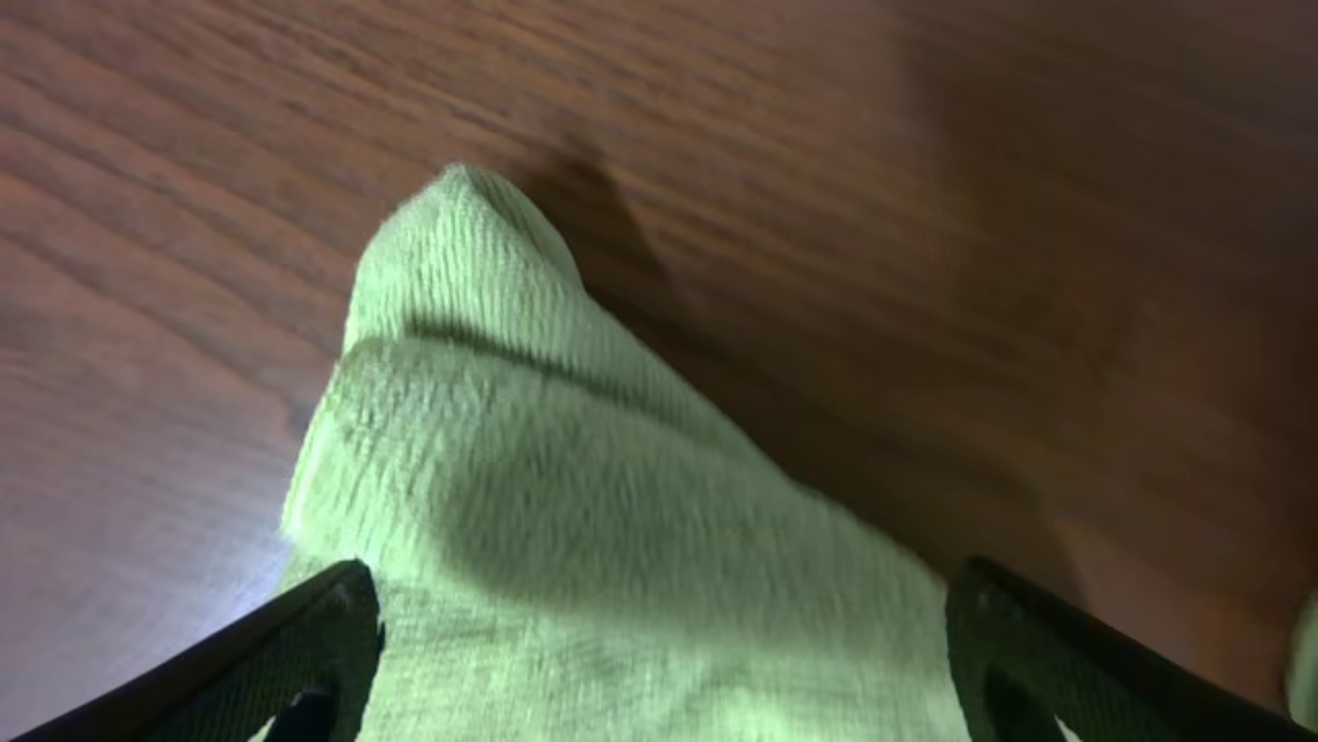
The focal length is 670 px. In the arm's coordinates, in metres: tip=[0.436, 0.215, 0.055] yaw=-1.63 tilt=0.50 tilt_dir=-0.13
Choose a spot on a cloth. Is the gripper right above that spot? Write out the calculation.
Cloth: pixel (639, 596)
Going straight down, the gripper lands at: (646, 560)
Error right in the picture ≈ -0.002 m
Error up in the picture ≈ -0.007 m
Picture right, in the arm's axes = (cos(yaw), sin(yaw)) = (cos(-1.63), sin(-1.63)) = (-0.059, -0.998)
Picture up, in the arm's axes = (-sin(yaw), cos(yaw)) = (0.998, -0.059)
Move = error right × picture right + error up × picture up = -0.002 × (-0.059, -0.998) + (-0.007) × (0.998, -0.059) = (-0.007, 0.002) m
Goal = tip + move = (0.436, 0.215) + (-0.007, 0.002) = (0.429, 0.217) m
Distance to move = √((-0.007)² + 0.002²) = 0.007 m
Lined up (within 0.02 m)? 0.007 < 0.02, so yes
